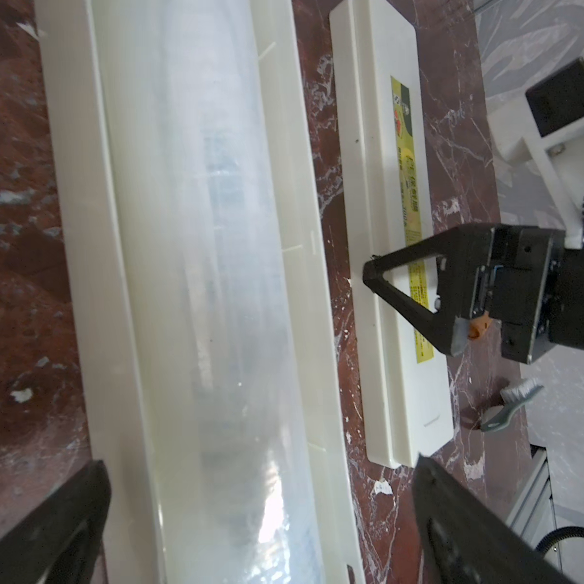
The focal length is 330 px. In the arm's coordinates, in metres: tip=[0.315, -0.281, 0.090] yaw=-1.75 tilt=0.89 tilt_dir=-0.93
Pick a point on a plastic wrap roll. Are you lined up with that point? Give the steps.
Plastic wrap roll: at (177, 51)
Spot straight below the gripper: (152, 424)
Error right in the image ≈ -0.015 m, after correcting for the viewing angle (in raw pixels, the point is right of the landing spot)
Error up in the image ≈ 0.140 m
Image right, in the arm's axes = (cos(yaw), sin(yaw)) = (cos(-1.75), sin(-1.75)) = (-0.178, -0.984)
Image up, in the arm's axes = (-sin(yaw), cos(yaw)) = (0.984, -0.178)
Move = error right × image right + error up × image up = -0.015 × (-0.178, -0.984) + 0.140 × (0.984, -0.178) = (0.140, -0.010) m
New position = tip + move = (0.315, -0.281) + (0.140, -0.010) = (0.455, -0.291) m
Length of the move = √(0.140² + (-0.010)²) = 0.140 m
Lined up (within 0.02 m)? 0.140 ≥ 0.02, so no
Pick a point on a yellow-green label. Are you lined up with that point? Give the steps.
Yellow-green label: at (401, 92)
Spot straight below the gripper: (152, 424)
Error right in the image ≈ 0.187 m
Error up in the image ≈ 0.226 m
Image right, in the arm's axes = (cos(yaw), sin(yaw)) = (cos(-1.75), sin(-1.75)) = (-0.178, -0.984)
Image up, in the arm's axes = (-sin(yaw), cos(yaw)) = (0.984, -0.178)
Move = error right × image right + error up × image up = 0.187 × (-0.178, -0.984) + 0.226 × (0.984, -0.178) = (0.189, -0.224) m
New position = tip + move = (0.315, -0.281) + (0.189, -0.224) = (0.504, -0.505) m
Length of the move = √(0.189² + (-0.224)²) = 0.293 m
Lined up (within 0.02 m)? 0.293 ≥ 0.02, so no
